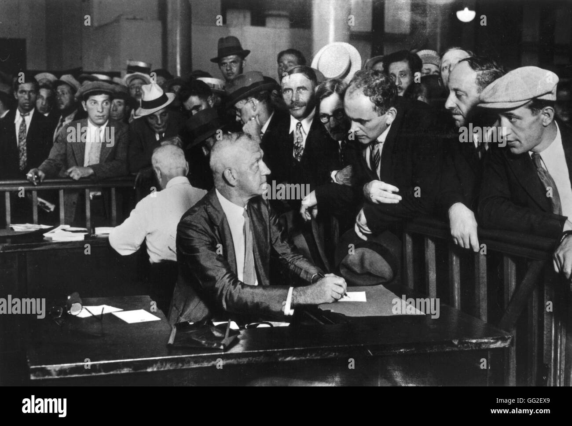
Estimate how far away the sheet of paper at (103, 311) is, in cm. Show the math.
Opposite edges: (78, 313), (123, 310)
Real size ≈ 20.9 cm
Apparent size = √((123 − 78)² + (313 − 310)²) = 45 px
Focal length ≈ 550 px
Distance = focal length × real size / apparent size = 550 × 20.9 / 45 = 255.4 cm
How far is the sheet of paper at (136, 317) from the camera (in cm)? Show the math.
Opposite edges: (112, 313), (160, 319)
Real size ≈ 22.0 cm
Apparent size = √((160 − 112)² + (319 − 313)²) = 48 px
Distance = focal length × real size / apparent size = 550 × 22.0 / 48 = 252.1 cm
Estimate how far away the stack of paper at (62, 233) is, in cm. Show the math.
Opposite edges: (43, 234), (87, 233)
Real size ≈ 31.9 cm
Apparent size = √((87 − 43)² + (234 − 233)²) = 44 px
Distance = focal length × real size / apparent size = 550 × 31.9 / 44 = 398.8 cm
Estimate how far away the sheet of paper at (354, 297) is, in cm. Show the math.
Opposite edges: (338, 300), (366, 299)
Real size ≈ 14.2 cm
Apparent size = √((366 − 338)² + (300 − 299)²) = 28 px
Distance = focal length × real size / apparent size = 550 × 14.2 / 28 = 278.9 cm
